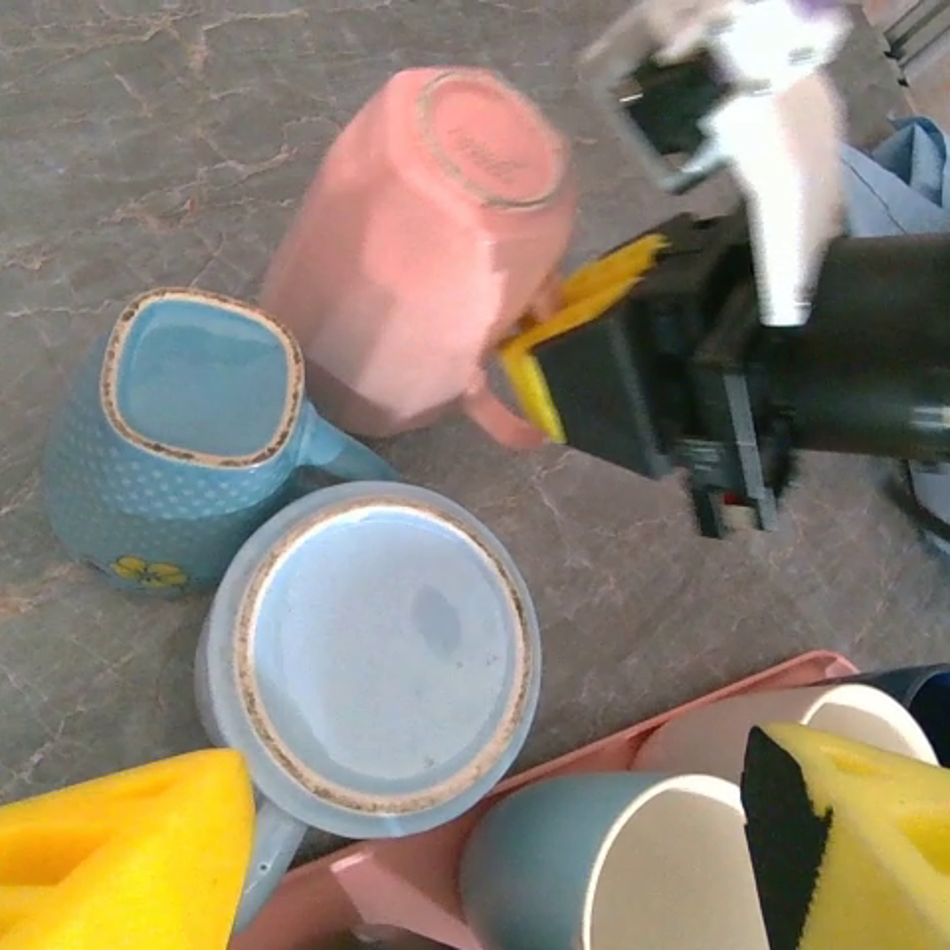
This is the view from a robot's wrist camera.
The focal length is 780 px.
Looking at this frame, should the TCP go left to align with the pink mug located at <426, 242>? Yes.
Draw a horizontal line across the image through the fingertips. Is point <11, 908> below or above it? In the image, point <11, 908> is below the fingertips.
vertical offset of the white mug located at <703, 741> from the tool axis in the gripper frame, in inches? The gripper's vertical error to the white mug located at <703, 741>, expressed in its own frame, is 6.0 in down.
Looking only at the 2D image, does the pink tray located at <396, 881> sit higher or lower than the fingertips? The pink tray located at <396, 881> is lower in the 2D image.
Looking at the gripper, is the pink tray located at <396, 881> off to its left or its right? Left, judging by the image.
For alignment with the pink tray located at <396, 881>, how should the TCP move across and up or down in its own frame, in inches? Move the gripper 1.4 in to the left and 7.3 in down.
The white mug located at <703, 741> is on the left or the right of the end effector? The answer is right.
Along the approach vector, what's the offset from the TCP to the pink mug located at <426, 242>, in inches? Looks like 6.0 in.
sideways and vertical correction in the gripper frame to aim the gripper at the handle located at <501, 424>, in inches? The in-plane displacement from the gripper axis to the handle located at <501, 424> amounts to 0.1 in to the right and 1.5 in down.
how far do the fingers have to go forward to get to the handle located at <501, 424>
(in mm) About 203 mm along the axis.
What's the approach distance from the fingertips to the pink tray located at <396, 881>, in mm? The pink tray located at <396, 881>: 121 mm.
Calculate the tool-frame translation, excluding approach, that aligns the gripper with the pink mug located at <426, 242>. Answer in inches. Aligning the claw with the pink mug located at <426, 242> in gripper coordinates takes 0.8 in to the left and 1.4 in up.
